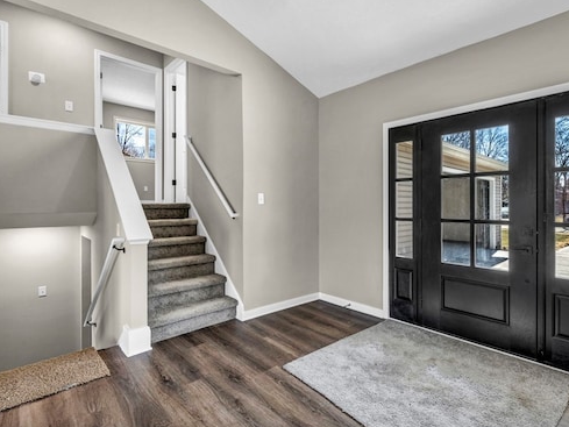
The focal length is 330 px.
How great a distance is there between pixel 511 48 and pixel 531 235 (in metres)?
1.46

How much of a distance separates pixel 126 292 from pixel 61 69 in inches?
135

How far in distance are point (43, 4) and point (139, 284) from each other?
2105 millimetres

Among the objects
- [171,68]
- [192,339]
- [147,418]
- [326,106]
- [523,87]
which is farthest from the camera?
[171,68]

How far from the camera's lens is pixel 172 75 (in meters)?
5.20

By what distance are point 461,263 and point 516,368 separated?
0.84 m

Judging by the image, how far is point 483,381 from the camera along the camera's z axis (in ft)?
7.45

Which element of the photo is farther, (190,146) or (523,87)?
(190,146)

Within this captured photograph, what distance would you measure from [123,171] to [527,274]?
11.7ft

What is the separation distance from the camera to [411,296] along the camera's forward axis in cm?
326

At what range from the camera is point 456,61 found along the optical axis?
112 inches

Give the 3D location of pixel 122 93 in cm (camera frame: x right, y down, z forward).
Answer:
(-321, -239, 665)

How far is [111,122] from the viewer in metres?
7.13

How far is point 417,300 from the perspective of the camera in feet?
10.5

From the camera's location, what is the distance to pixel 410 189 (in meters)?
3.24

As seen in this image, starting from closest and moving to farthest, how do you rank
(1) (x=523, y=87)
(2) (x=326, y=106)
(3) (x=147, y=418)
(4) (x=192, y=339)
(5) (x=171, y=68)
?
(3) (x=147, y=418), (1) (x=523, y=87), (4) (x=192, y=339), (2) (x=326, y=106), (5) (x=171, y=68)

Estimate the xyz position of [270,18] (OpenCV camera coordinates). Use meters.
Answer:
(-0.13, -1.83, 3.06)

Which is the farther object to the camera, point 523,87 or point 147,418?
point 523,87

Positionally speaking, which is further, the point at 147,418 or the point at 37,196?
the point at 37,196

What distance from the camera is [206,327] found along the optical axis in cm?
331

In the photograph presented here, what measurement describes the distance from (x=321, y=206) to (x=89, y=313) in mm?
2867

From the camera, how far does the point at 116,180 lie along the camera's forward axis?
3.12 meters

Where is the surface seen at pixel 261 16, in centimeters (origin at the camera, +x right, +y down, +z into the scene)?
(-22, -184, 308)
